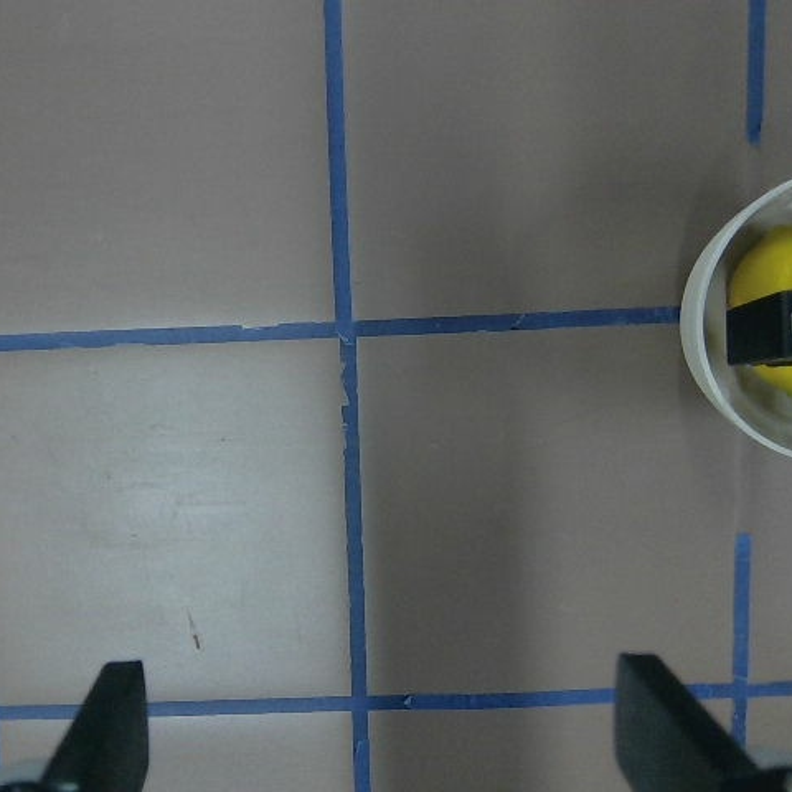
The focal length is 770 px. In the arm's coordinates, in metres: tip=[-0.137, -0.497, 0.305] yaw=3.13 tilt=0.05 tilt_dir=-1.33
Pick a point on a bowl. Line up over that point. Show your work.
Bowl: pixel (733, 405)
Going straight down, the gripper lands at: (346, 458)
Gap right in the image ≈ 0.217 m
Gap up in the image ≈ 0.032 m
Image right, in the arm's axes = (cos(yaw), sin(yaw)) = (cos(3.13), sin(3.13)) = (-1.000, 0.012)
Image up, in the arm's axes = (-sin(yaw), cos(yaw)) = (-0.012, -1.000)
Move = gap right · image right + gap up · image up = 0.217 · (-1.000, 0.012) + 0.032 · (-0.012, -1.000) = (-0.217, -0.029) m
Goal = tip + move = (-0.137, -0.497) + (-0.217, -0.029) = (-0.354, -0.526) m
Length of the move = √((-0.217)² + (-0.029)²) = 0.219 m
Already lined up (within 0.02 m)? 0.219 ≥ 0.02, so no
